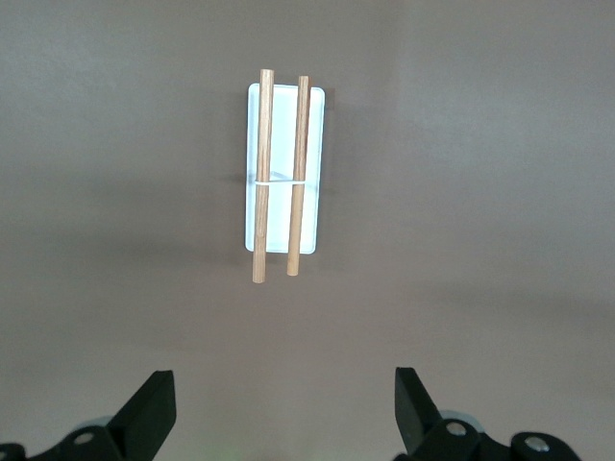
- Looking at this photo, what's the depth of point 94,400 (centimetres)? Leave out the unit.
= 62.0
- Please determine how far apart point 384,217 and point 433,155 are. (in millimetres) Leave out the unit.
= 116
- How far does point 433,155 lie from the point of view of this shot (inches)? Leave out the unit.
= 21.6
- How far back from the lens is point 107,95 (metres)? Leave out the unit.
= 0.513
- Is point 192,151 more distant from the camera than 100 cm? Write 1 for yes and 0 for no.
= 0
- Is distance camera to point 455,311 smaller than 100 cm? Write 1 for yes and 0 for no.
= 1
